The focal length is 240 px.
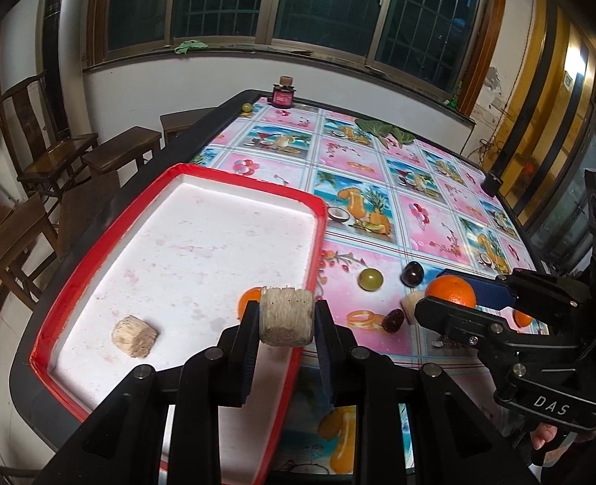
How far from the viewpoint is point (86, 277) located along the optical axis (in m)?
0.16

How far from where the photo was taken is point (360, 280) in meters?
0.24

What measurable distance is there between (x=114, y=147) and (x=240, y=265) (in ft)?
3.68

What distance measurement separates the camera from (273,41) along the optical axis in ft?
3.50

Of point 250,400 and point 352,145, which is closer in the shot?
point 250,400

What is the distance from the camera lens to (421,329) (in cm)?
22.6

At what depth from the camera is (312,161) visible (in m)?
0.40

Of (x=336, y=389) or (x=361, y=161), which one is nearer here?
(x=336, y=389)

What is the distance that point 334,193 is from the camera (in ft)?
1.16

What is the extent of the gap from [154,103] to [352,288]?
171.6cm

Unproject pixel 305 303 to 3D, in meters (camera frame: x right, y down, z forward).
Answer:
(0.003, 0.028, 0.110)

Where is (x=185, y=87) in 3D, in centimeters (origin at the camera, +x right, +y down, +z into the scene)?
(-68.6, -97.6, 116.2)

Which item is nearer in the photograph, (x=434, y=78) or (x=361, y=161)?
(x=361, y=161)

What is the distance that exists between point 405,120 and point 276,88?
1.04 m

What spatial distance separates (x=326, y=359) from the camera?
0.08m

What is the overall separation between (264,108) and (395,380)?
65.3cm

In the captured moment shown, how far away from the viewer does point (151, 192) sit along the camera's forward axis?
9.78 inches

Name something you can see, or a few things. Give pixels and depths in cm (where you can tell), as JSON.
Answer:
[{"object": "black cylinder", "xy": [492, 182]}, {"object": "red-rimmed white tray", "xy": [322, 208], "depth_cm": 28.4}, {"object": "dark jar", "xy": [283, 94], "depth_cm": 55.7}, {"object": "small yellow-green ball", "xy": [246, 106], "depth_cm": 51.5}]
